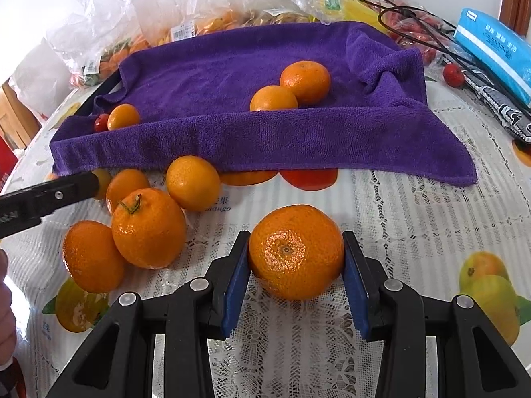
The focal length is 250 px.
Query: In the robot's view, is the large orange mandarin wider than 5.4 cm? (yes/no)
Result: no
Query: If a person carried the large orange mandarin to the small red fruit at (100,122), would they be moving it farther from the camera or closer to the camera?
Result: farther
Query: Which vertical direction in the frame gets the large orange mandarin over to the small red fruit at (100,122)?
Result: up
